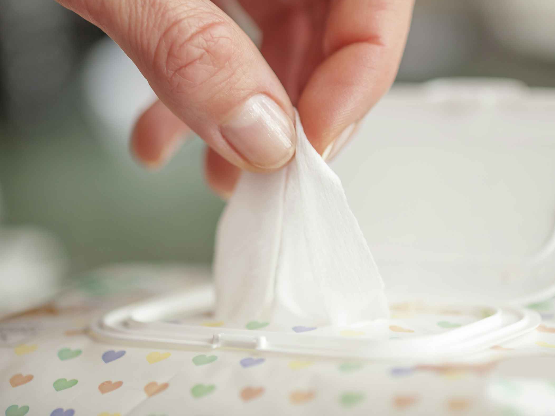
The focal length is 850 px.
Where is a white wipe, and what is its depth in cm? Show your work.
Pixel: (294, 249)
Endpoints: (257, 174), (333, 324)
Size in the image = √((333 − 257)² + (324 − 174)²) = 168 px
Physical size ≈ 3.9 cm
Distance = focal length × physical size / size in the image = 850 × 3.9 / 168 = 19.7 cm
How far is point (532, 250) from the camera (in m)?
0.230
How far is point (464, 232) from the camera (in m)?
0.236
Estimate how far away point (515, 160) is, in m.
0.246
